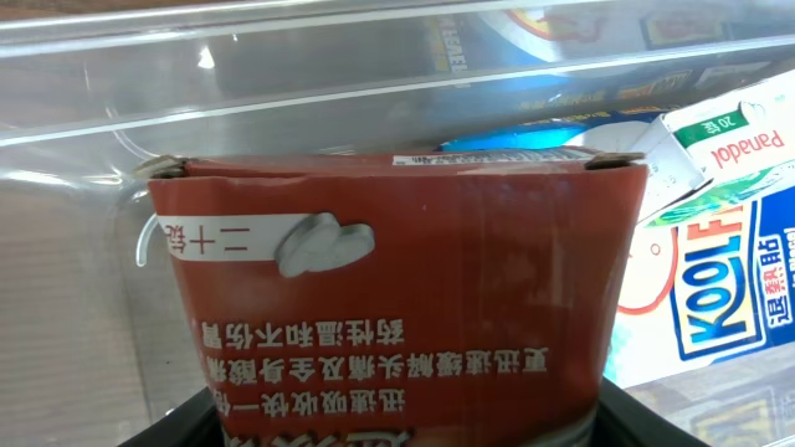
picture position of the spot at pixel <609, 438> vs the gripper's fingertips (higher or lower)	lower
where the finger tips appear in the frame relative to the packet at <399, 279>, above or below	below
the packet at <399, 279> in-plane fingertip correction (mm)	right by 1, then up by 40
